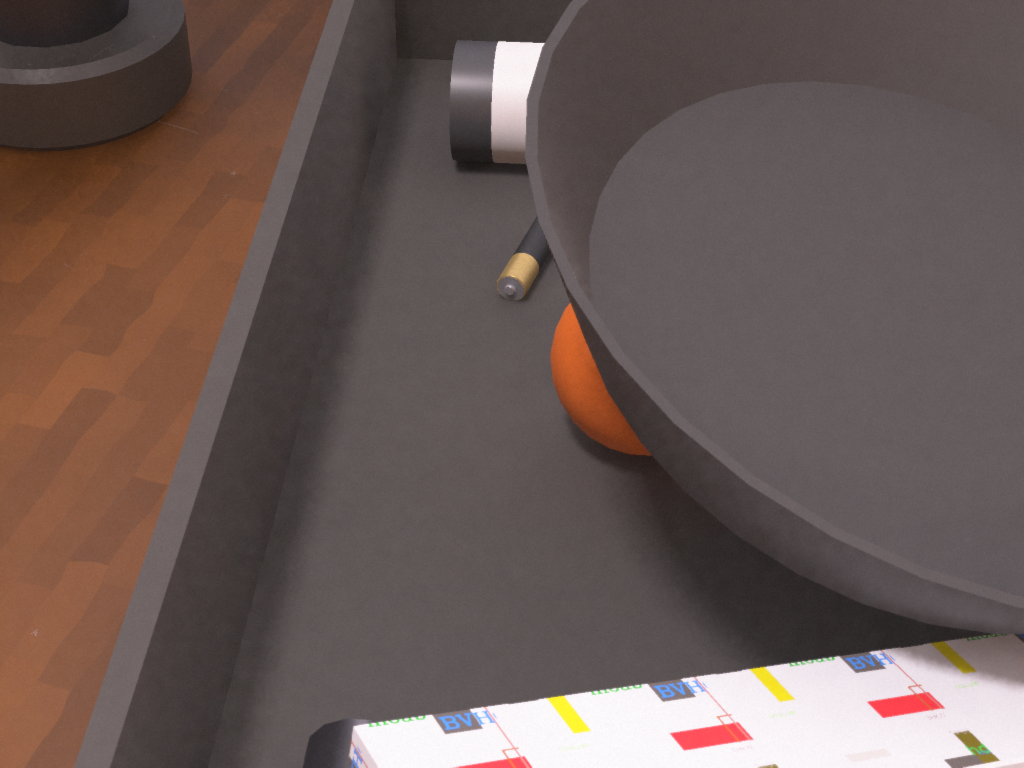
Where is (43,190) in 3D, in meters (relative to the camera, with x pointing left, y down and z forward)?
(0.172, -0.071, 0.690)

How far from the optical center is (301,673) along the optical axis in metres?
0.499

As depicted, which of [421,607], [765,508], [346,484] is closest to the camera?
[765,508]

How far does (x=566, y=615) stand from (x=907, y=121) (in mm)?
180

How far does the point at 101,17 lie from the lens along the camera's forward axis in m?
0.707

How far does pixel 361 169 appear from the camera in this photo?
0.681 m

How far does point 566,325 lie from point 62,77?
249 millimetres

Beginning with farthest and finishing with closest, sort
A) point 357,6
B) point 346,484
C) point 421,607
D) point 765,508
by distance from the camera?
1. point 357,6
2. point 346,484
3. point 421,607
4. point 765,508

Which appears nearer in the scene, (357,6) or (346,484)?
(346,484)

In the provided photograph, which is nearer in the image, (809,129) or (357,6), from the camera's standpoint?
(809,129)

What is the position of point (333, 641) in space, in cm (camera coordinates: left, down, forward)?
(4.8, 7.0, 50.8)

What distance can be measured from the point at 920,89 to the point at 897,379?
0.118 m

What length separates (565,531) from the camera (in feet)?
1.777

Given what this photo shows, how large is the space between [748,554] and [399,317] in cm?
15.4

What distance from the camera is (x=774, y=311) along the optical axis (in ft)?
1.625

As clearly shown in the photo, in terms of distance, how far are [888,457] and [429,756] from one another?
16.1cm

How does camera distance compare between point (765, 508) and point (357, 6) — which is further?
point (357, 6)

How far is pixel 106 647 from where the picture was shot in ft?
1.674

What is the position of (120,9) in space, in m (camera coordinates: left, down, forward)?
(0.149, -0.143, 0.716)

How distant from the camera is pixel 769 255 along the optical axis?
50.8 centimetres

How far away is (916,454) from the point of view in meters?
0.475

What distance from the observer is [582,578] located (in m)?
0.527

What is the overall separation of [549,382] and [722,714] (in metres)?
0.211
